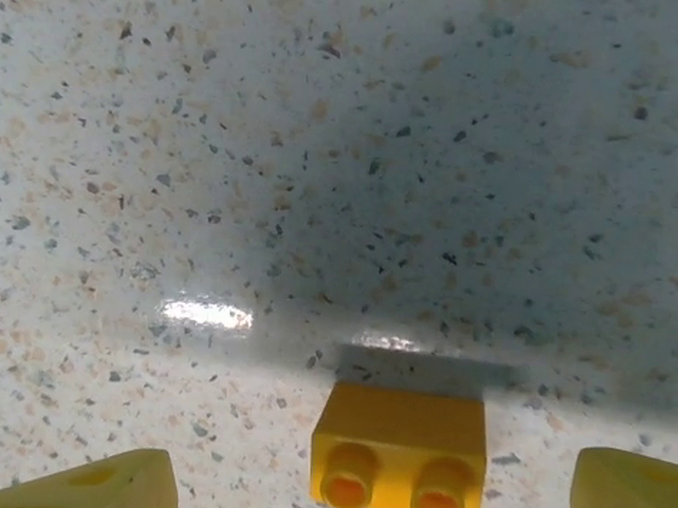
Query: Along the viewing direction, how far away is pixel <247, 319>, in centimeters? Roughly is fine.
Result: Roughly 12cm
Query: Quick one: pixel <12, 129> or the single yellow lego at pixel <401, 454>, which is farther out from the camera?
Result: Pixel <12, 129>
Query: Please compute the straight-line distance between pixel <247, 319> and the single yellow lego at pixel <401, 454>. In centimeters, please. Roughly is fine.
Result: Roughly 4cm
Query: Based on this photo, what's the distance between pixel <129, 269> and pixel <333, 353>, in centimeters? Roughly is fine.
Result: Roughly 5cm
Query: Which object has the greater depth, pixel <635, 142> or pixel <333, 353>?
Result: Pixel <333, 353>
